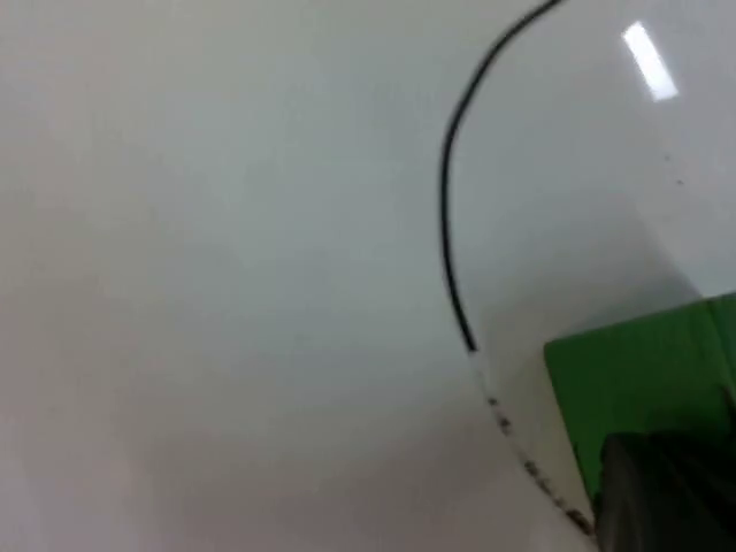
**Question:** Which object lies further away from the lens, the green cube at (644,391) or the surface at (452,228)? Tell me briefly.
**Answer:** I think the surface at (452,228).

